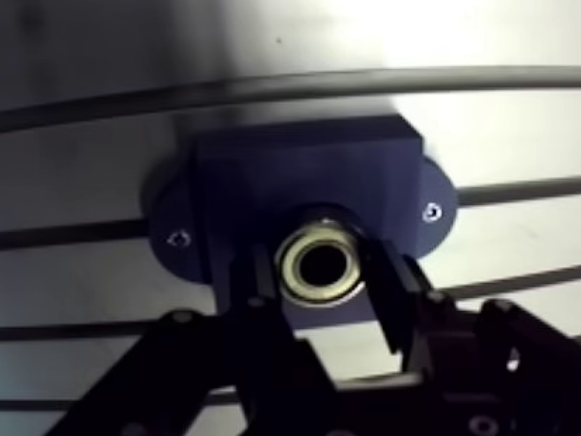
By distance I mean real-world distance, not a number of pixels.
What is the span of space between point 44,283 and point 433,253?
0.166m

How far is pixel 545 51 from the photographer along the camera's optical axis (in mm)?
188

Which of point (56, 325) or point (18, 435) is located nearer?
point (56, 325)

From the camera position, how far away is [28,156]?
0.182 metres

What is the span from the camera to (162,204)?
0.190 meters

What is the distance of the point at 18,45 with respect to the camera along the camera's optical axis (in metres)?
0.162

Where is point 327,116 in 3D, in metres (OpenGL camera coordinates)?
(0.013, 0.036, -0.190)

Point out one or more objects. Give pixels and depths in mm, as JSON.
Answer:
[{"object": "blue housing", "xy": [303, 172], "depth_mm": 175}, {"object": "metallic bearing", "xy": [324, 263], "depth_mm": 184}, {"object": "screw", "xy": [180, 238], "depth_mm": 197}]

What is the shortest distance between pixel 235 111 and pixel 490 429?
13.7 cm

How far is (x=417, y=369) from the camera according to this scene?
0.411 ft

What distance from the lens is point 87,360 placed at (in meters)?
0.233

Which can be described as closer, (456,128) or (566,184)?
(456,128)

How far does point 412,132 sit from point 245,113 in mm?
58

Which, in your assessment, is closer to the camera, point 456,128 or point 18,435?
point 456,128

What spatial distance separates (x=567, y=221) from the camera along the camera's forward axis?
9.07 inches

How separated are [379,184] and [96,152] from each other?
101 millimetres

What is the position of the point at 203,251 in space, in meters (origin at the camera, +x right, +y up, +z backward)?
(-0.031, -0.012, -0.193)

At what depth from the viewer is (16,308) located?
214 millimetres
